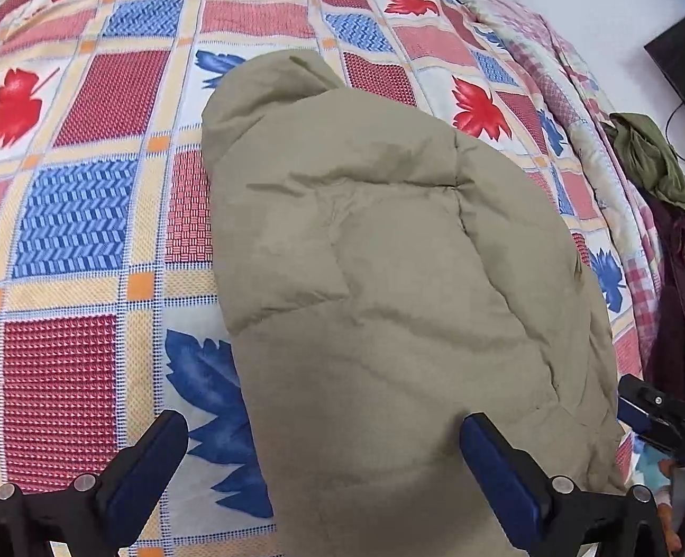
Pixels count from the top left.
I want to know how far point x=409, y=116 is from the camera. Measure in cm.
Roughly 15.6 centimeters.

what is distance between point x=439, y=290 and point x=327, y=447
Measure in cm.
Approximately 7.5 centimeters.

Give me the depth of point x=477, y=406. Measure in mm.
117 millimeters.

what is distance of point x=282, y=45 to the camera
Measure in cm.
It's roughly 31.8 centimeters from the lens.

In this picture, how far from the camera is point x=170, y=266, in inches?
The depth is 7.6 inches.

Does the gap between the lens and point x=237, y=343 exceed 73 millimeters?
Yes.

